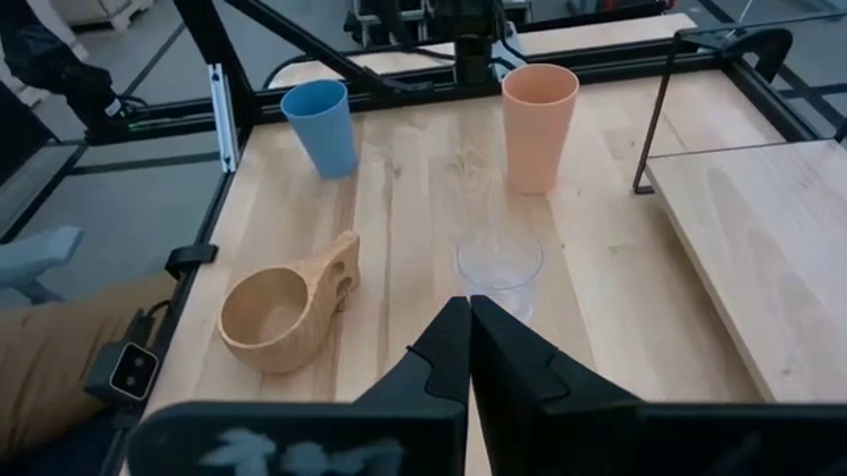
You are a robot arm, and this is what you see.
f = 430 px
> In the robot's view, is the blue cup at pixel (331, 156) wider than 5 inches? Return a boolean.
false
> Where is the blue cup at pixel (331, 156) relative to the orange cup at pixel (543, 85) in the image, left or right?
left
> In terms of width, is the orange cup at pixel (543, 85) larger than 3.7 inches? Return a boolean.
false
